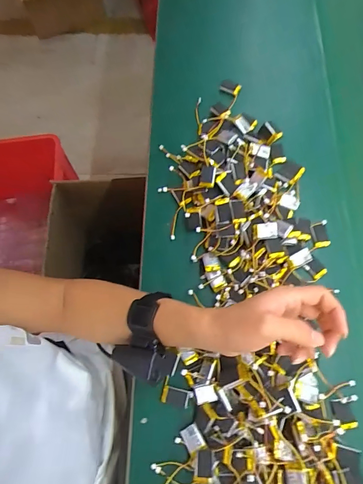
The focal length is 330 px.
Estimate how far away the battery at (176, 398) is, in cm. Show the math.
Opposite edges: (161, 394), (188, 400)
Actual size ≈ 3.5 cm
Size in the image = √((188 - 161)² + (400 - 394)²) = 28 px
Depth = focal length × actual size / size in the image = 330 × 3.5 / 28 = 41.2 cm
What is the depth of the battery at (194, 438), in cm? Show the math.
Opposite edges: (186, 427), (198, 450)
Actual size ≈ 3.1 cm
Size in the image = √((198 - 186)² + (450 - 427)²) = 26 px
Depth = focal length × actual size / size in the image = 330 × 3.1 / 26 = 39.3 cm
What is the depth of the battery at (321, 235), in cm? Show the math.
Opposite edges: (317, 223), (322, 248)
Actual size ≈ 3.7 cm
Size in the image = √((322 - 317)² + (248 - 223)²) = 25 px
Depth = focal length × actual size / size in the image = 330 × 3.7 / 25 = 48.8 cm
